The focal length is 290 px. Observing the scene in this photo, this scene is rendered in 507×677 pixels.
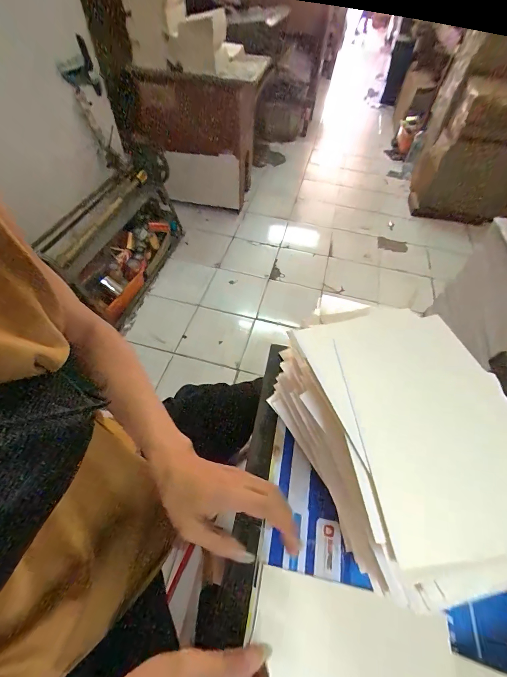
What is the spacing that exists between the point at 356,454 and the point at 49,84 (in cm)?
177.3

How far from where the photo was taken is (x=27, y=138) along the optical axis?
137.3 centimetres

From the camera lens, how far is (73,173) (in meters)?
1.444

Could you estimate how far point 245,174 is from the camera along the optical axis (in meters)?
1.571

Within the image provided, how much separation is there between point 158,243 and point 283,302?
77.0cm

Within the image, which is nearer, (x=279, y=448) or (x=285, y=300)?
(x=279, y=448)

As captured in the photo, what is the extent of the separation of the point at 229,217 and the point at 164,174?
491 mm

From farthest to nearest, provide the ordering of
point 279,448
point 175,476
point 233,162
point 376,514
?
point 233,162
point 279,448
point 175,476
point 376,514

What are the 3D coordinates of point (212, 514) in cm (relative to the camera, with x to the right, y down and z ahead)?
(-4.0, 17.0, 28.6)

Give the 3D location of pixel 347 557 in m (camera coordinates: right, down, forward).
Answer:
(0.101, 0.235, 0.316)

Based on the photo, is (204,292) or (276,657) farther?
(204,292)

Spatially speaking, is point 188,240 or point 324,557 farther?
point 188,240

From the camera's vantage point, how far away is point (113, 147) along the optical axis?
1386 mm

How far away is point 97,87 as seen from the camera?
4.070ft

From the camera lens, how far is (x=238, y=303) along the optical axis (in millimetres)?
1682

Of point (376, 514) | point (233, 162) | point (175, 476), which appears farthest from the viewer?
point (233, 162)

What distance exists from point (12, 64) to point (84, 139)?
329 mm

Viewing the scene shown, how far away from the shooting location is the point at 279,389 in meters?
0.386

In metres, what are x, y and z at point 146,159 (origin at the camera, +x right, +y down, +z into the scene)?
(-0.586, -0.983, 1.616)

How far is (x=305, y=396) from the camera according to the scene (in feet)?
1.081

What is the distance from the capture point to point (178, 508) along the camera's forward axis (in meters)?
0.289

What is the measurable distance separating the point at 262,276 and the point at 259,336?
39.2 cm

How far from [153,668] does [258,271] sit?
1.651 metres
